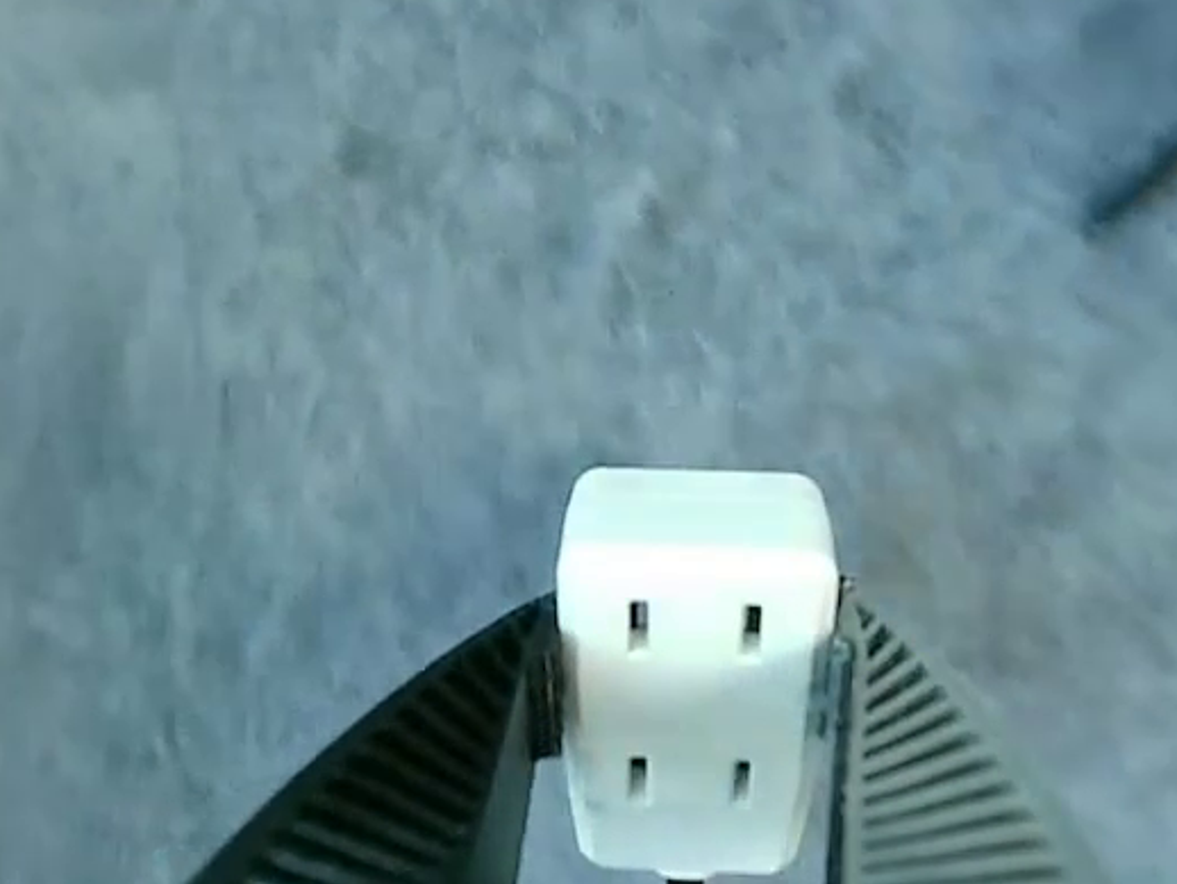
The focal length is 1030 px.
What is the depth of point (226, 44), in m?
0.143
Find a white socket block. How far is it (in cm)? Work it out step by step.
Pixel: (696, 573)
Opposite edges: (564, 673), (814, 673)
Size in the image = 814 - 564 = 250 px
Actual size ~ 2.9 cm
Depth = focal length * actual size / size in the image = 1030 * 2.9 / 250 = 11.9 cm
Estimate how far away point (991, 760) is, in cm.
9.7
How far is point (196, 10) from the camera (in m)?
0.142
